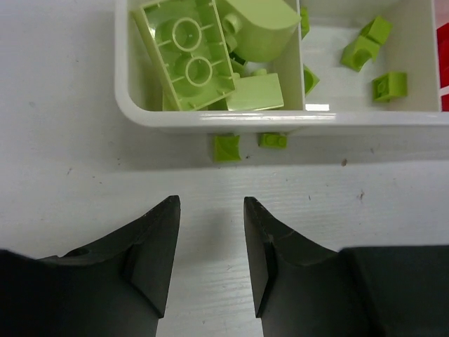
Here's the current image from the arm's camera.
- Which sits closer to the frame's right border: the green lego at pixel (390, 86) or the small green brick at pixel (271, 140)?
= the green lego
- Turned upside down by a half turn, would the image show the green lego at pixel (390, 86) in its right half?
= no
